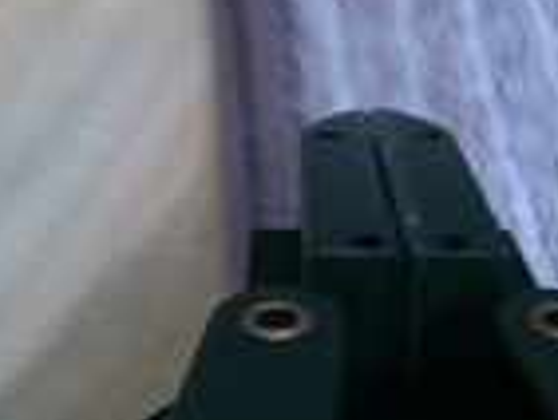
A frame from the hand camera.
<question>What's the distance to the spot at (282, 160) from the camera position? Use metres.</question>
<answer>I'd say 0.134 meters.</answer>
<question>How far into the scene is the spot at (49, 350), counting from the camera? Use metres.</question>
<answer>Maybe 0.116 meters.</answer>
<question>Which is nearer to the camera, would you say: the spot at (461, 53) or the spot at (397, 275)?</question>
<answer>The spot at (397, 275), I think.</answer>
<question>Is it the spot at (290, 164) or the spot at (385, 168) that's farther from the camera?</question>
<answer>The spot at (290, 164).</answer>
